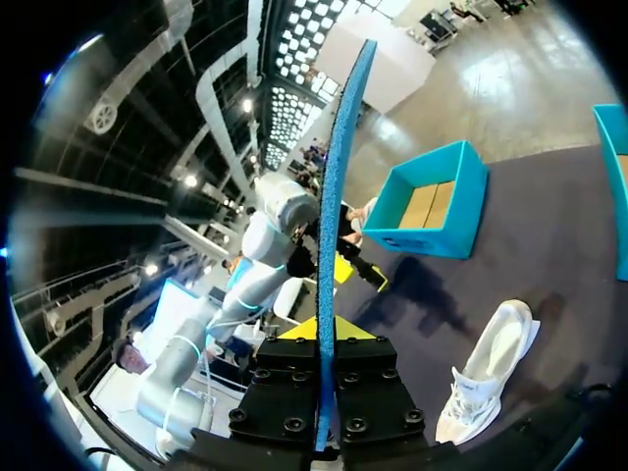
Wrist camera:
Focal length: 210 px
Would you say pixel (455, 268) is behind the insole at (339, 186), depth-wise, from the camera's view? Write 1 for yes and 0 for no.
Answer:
1
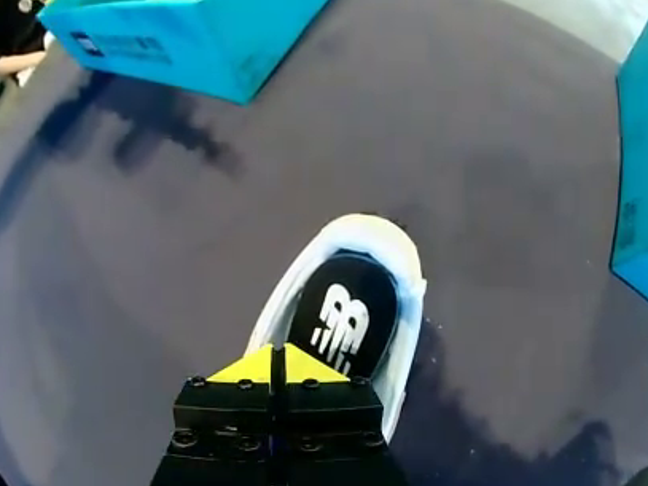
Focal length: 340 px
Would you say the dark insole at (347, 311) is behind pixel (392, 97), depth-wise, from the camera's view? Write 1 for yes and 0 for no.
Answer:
0
